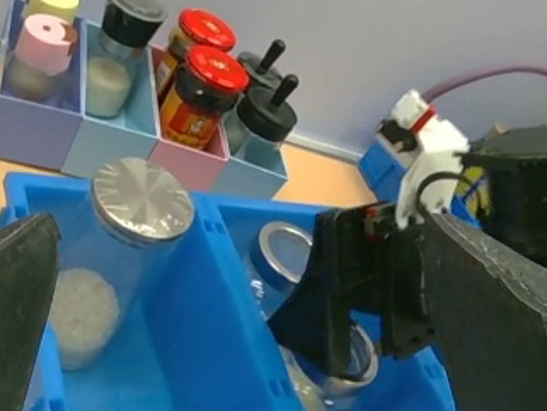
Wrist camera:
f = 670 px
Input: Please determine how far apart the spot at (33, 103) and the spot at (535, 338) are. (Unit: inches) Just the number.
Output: 20.9
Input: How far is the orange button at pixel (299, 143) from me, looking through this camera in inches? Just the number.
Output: no orange button in view
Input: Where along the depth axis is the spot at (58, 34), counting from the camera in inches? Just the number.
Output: 22.6
